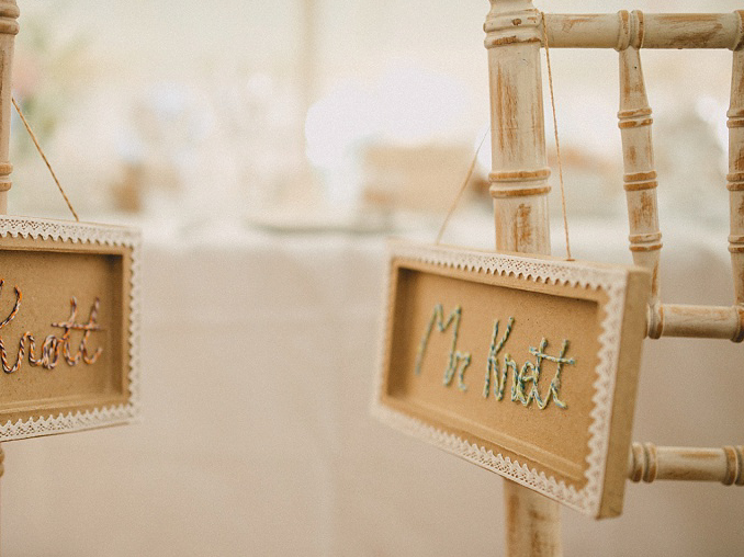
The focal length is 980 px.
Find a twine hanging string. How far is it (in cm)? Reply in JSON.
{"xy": [556, 137], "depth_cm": 57.3}
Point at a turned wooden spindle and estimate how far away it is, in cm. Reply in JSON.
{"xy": [743, 174], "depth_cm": 62.2}
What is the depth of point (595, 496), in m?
0.530
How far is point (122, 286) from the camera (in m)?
0.640
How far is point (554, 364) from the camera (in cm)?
56.9
